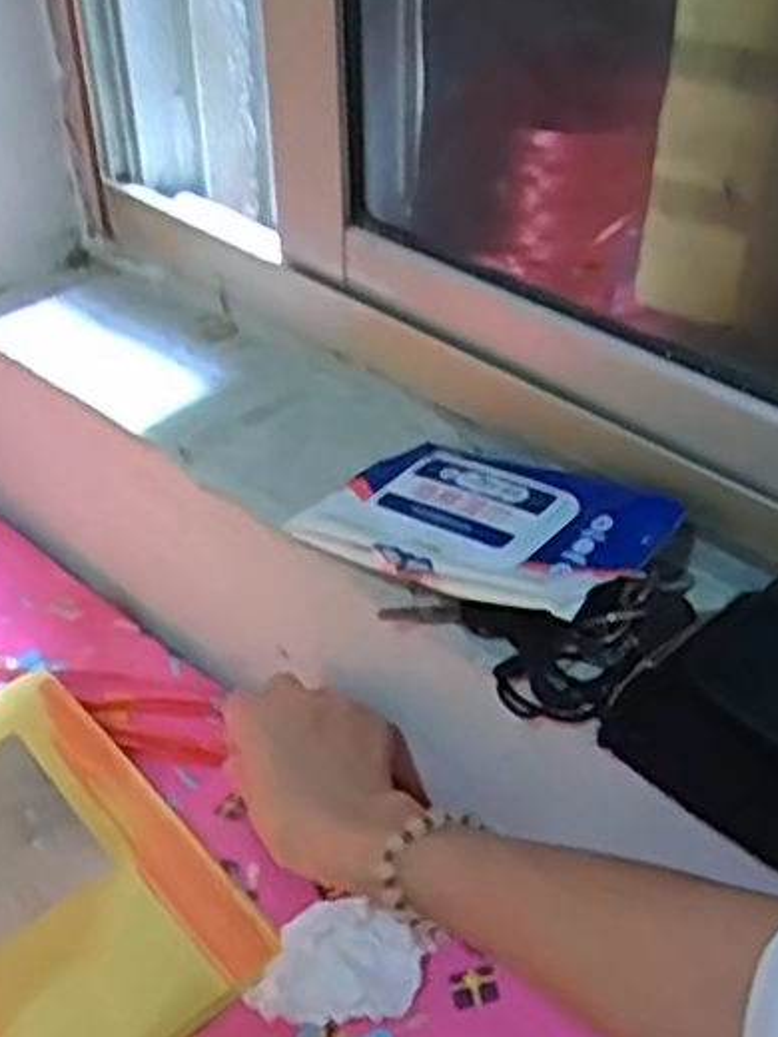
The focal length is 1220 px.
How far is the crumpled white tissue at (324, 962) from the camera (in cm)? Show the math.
Opposite edges: (246, 992), (418, 992)
Actual size ≈ 7.8 cm
Size in the image = 418 − 246 = 172 px
Distance = focal length × actual size ÷ size in the image = 1220 × 7.8 ÷ 172 = 55.3 cm
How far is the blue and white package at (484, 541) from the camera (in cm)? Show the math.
Opposite edges: (314, 503), (644, 569)
Actual size ≈ 15.5 cm
Size in the image = √((644 − 314)² + (569 − 503)²) = 337 px
Distance = focal length × actual size ÷ size in the image = 1220 × 15.5 ÷ 337 = 56.1 cm
